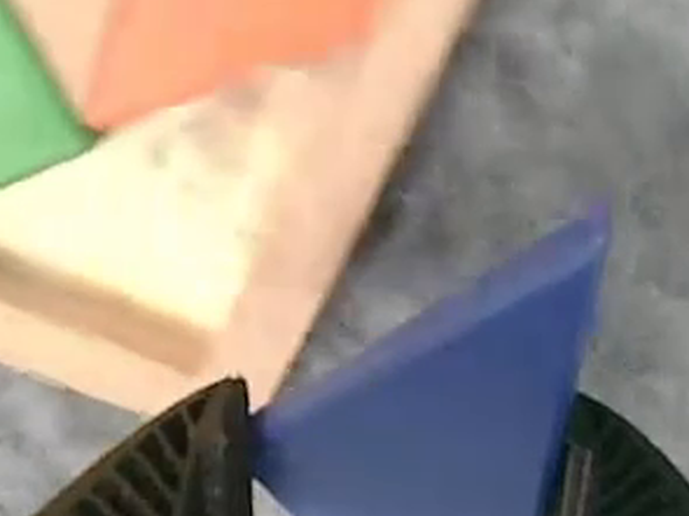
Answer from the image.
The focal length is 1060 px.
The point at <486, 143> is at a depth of 139 mm.
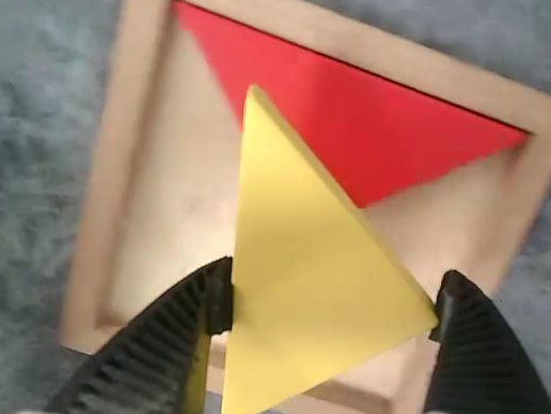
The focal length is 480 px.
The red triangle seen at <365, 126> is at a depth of 130 mm.
